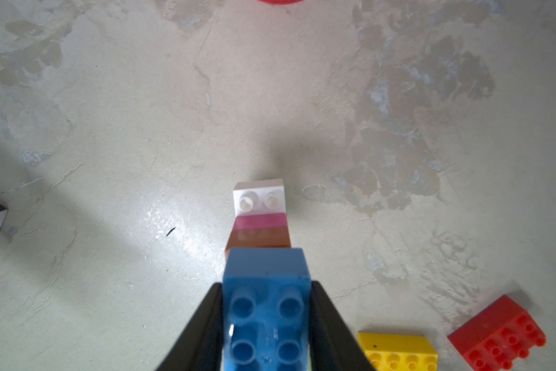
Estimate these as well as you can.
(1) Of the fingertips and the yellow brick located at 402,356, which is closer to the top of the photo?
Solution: the fingertips
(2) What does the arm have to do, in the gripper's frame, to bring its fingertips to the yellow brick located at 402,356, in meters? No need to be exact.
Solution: right by 0.12 m, down by 0.15 m and forward by 0.06 m
